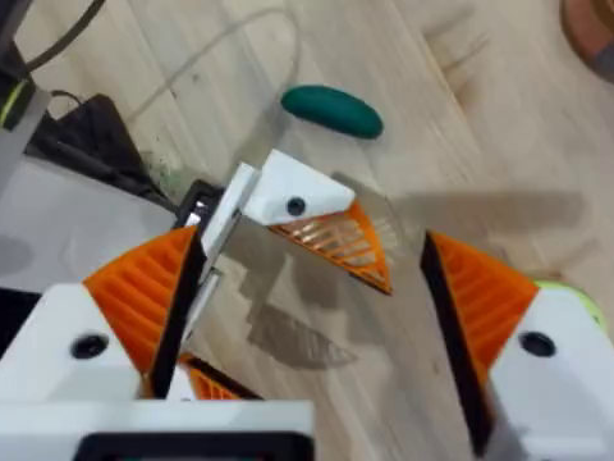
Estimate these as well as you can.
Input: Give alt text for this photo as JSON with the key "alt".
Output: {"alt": "Orange and white robot gripper fingers above a wooden surface with a dark green oval object"}
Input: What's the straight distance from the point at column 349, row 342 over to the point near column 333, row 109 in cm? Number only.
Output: 21.0
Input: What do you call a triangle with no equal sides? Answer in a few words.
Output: A scalene triangle
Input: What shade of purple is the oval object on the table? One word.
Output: Green
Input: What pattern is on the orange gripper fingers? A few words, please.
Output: Parallel raised ribs
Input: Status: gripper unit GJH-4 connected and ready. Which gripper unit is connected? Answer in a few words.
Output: GJH-4
